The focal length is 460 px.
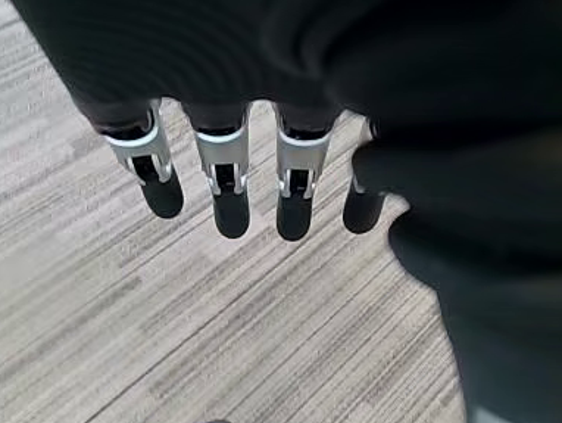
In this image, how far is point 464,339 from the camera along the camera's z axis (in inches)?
2.90

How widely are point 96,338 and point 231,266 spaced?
0.202m

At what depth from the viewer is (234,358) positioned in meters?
0.582

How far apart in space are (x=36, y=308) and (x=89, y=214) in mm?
147

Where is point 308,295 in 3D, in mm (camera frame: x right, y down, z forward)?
(38, 118, 634)

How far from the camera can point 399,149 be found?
2.73 inches

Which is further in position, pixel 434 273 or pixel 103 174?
pixel 103 174

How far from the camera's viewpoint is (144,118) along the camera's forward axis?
5.36 inches

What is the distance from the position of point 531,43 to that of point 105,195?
2.239 ft

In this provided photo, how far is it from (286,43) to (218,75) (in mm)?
17

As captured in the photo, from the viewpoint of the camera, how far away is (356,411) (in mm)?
568

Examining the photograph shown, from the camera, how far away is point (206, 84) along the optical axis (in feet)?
0.253

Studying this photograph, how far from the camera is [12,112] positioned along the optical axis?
0.698m

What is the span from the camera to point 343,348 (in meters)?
0.605

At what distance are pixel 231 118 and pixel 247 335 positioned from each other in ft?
1.648

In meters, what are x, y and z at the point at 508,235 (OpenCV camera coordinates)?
(0.030, 0.003, 0.062)

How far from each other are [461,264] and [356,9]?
3.8cm

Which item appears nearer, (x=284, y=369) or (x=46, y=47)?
(x=46, y=47)

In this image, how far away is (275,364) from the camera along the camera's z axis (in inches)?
22.96

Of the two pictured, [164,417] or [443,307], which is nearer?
[443,307]

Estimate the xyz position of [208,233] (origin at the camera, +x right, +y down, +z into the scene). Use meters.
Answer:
(-0.106, 0.033, 0.668)
